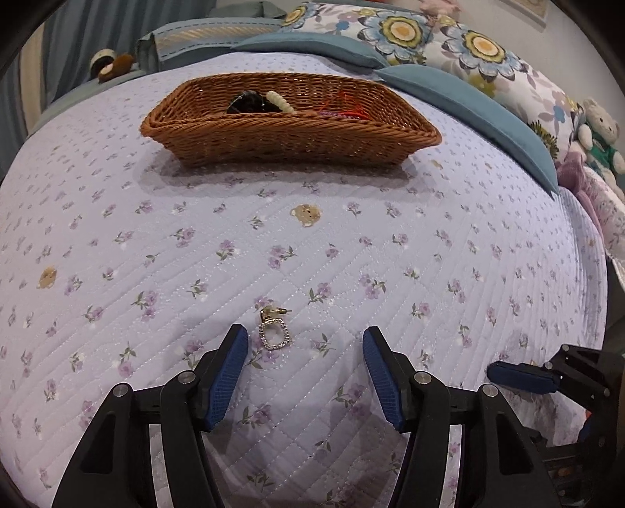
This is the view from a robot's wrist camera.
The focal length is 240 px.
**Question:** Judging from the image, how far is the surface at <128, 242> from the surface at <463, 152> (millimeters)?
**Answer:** 537 mm

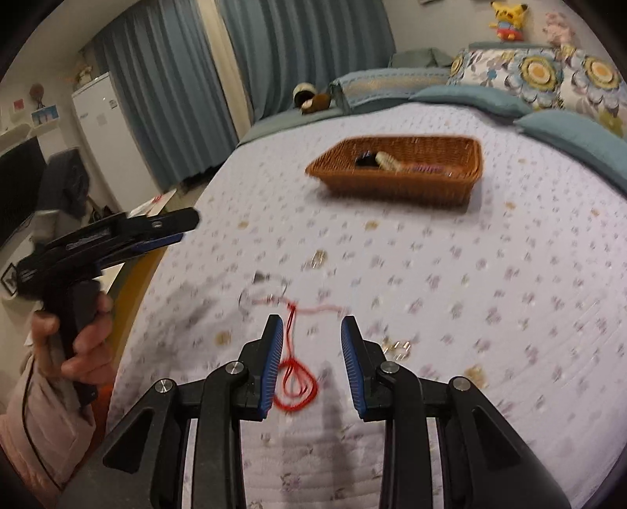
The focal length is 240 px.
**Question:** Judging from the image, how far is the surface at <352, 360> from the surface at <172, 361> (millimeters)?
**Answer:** 219 mm

